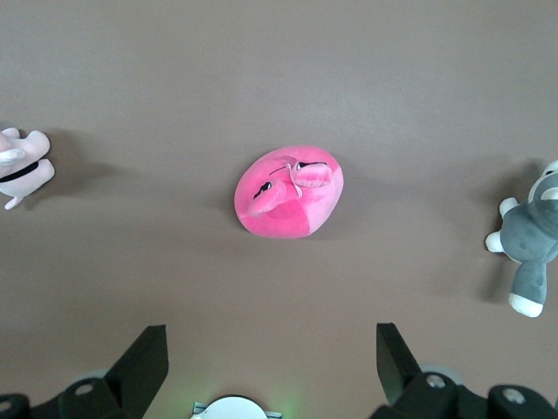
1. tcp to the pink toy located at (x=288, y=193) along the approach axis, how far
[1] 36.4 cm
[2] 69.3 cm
[1] 36.4 cm
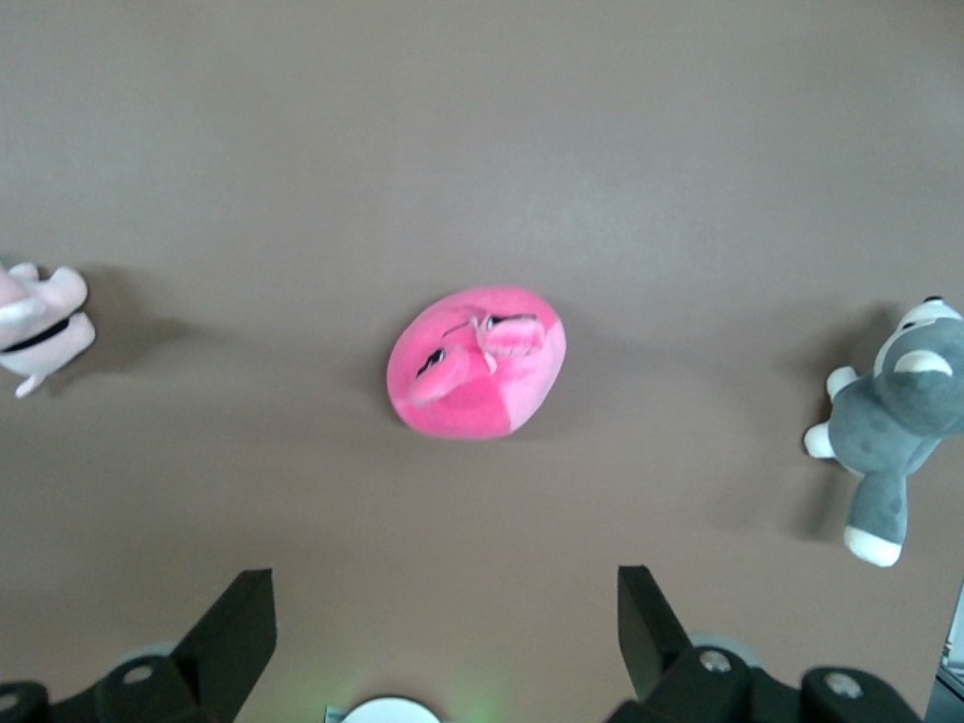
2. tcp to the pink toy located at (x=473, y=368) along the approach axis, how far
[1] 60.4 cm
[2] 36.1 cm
[2] 36.1 cm
